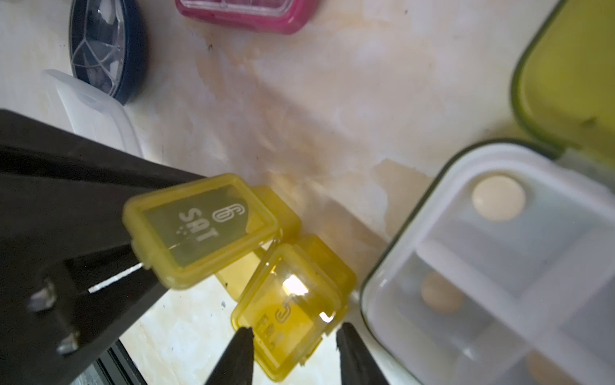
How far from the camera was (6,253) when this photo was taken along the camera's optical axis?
5.3 centimetres

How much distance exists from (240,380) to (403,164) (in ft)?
0.260

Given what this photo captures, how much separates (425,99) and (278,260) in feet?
0.228

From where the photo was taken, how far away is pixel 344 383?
0.286 ft

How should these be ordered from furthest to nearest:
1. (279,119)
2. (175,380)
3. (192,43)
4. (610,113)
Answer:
(175,380) → (192,43) → (279,119) → (610,113)

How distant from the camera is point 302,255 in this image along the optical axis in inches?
3.71

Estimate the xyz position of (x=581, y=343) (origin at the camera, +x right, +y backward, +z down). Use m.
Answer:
(0.072, -0.074, 0.037)

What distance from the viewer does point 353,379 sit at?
79 mm

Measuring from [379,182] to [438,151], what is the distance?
0.021 metres

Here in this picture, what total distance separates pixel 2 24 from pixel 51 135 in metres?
0.374

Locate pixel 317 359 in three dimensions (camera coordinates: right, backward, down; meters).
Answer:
(0.004, -0.119, 0.069)

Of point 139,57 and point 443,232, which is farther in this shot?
point 139,57

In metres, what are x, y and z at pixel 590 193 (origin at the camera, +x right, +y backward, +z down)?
(0.062, -0.061, 0.000)

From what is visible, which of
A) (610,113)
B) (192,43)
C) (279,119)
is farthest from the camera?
(192,43)

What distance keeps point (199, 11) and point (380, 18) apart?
7.3 cm

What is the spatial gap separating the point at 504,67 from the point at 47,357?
14.8cm

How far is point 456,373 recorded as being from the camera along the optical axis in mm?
81

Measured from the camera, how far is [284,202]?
11.8 centimetres

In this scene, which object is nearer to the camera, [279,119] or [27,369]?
[27,369]

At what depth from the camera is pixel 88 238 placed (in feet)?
0.214

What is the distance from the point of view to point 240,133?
0.413 feet

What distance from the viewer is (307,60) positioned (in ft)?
0.343
